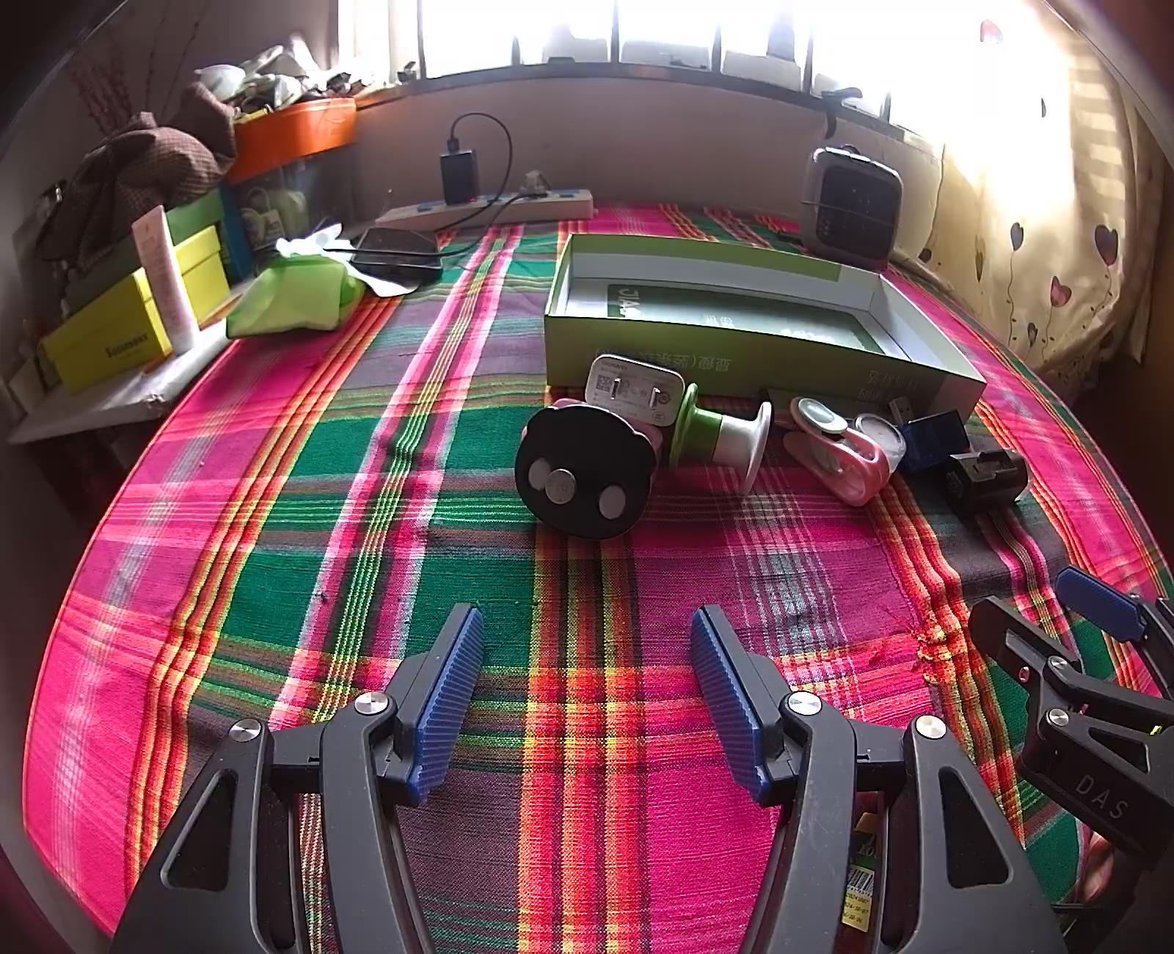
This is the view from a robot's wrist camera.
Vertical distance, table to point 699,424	2.3 cm
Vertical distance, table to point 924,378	2.8 cm
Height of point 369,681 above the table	0.0 cm
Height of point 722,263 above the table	2.1 cm
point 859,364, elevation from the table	2.9 cm
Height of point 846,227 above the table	4.3 cm
